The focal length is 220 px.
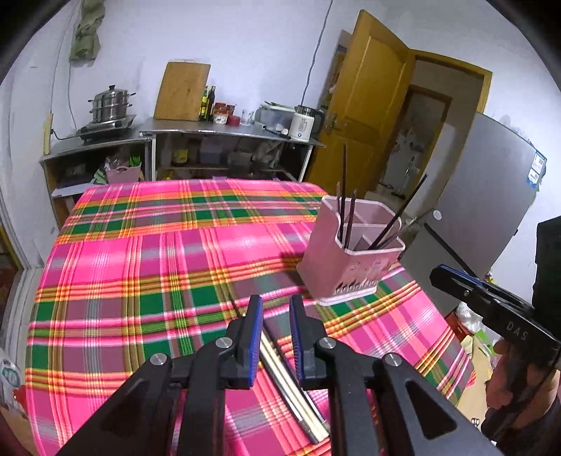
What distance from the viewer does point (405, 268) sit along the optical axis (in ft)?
3.91

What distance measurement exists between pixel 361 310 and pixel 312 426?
214mm

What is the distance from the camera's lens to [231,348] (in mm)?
76

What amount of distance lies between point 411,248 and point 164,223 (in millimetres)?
1295

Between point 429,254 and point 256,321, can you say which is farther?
point 429,254

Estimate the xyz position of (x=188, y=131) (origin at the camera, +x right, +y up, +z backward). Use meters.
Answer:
(-0.487, 0.620, -0.977)

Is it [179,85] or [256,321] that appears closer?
[256,321]

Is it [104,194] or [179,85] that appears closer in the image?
[104,194]

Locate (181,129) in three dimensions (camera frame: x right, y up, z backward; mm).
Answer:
(-533, 635, -972)

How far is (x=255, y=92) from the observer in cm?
133.6

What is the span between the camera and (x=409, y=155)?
10.632 feet

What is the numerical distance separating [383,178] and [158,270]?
3859 millimetres

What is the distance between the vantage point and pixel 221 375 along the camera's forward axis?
6.5 centimetres

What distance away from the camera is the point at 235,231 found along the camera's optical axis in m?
0.42

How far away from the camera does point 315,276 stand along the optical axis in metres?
0.34

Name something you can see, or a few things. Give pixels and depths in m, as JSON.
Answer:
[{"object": "plaid-clothed table", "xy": [140, 267], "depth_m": 0.292}, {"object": "loose chopsticks", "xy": [281, 354], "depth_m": 0.251}, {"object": "pink divided plastic holder", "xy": [351, 260], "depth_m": 0.278}]

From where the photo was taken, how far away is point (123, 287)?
0.25m

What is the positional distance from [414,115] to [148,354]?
4169mm
